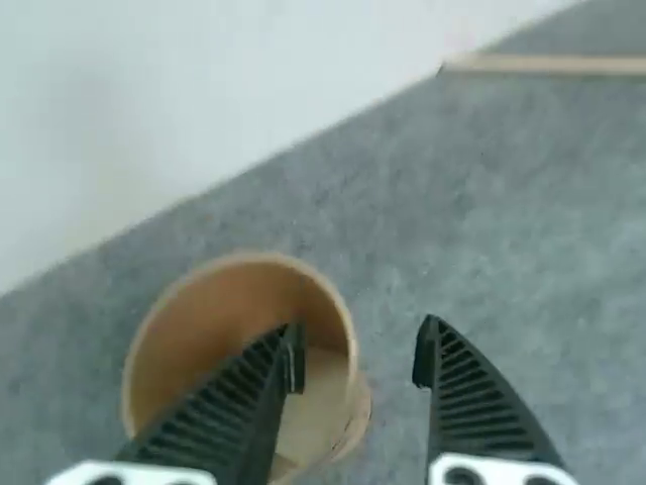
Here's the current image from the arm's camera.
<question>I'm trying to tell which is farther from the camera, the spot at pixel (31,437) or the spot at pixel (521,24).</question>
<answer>The spot at pixel (521,24).</answer>
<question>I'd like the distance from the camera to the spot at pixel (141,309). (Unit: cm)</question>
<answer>26.0 centimetres.</answer>
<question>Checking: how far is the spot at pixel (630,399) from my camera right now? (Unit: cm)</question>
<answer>18.4 centimetres.</answer>
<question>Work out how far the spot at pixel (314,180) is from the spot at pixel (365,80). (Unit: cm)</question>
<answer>6.5 centimetres.</answer>
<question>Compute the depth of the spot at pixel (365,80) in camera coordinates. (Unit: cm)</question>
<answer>26.7 centimetres.</answer>
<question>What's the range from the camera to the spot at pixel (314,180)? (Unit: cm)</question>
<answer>27.4 centimetres.</answer>
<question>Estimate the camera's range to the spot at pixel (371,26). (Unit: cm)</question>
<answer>23.9 centimetres.</answer>
